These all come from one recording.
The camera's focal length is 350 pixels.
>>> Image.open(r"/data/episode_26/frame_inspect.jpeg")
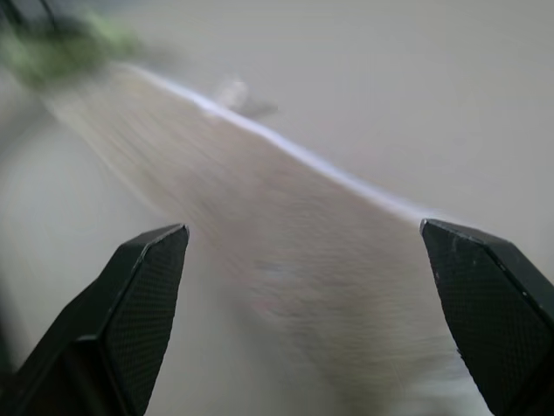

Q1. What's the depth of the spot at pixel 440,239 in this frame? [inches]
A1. Approximately 3.6 inches.

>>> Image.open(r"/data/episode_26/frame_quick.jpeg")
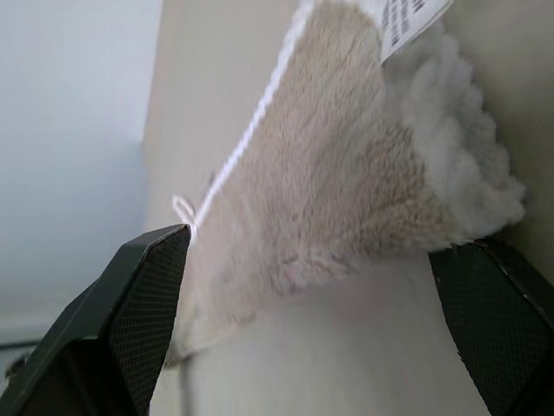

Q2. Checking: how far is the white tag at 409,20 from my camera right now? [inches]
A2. Roughly 3.3 inches.

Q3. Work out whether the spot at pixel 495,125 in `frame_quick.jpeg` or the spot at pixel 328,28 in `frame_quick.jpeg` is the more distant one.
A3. That would be the spot at pixel 328,28 in `frame_quick.jpeg`.

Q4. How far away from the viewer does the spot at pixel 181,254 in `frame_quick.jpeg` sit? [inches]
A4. I'd say 3.7 inches.

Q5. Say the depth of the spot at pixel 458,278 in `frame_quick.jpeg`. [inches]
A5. Its depth is about 2.9 inches.

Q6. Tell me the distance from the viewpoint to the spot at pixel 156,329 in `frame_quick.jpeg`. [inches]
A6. 2.9 inches from the camera.

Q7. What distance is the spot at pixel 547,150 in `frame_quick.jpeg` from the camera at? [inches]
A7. Depth: 2.9 inches.

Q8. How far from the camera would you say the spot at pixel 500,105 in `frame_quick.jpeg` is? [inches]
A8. Somewhere near 3.1 inches.

